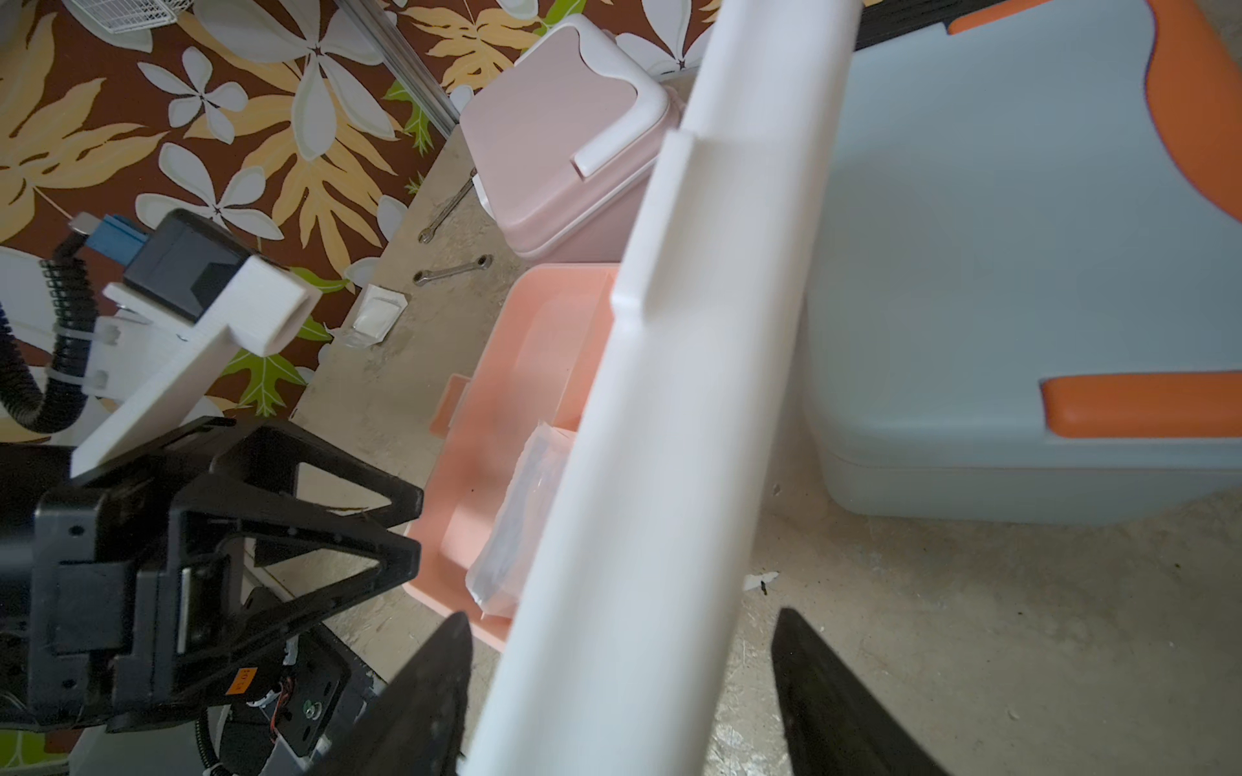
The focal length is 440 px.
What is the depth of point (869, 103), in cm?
22.0
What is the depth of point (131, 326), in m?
0.164
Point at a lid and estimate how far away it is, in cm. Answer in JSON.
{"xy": [554, 125], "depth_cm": 34.2}
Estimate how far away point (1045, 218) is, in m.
0.164
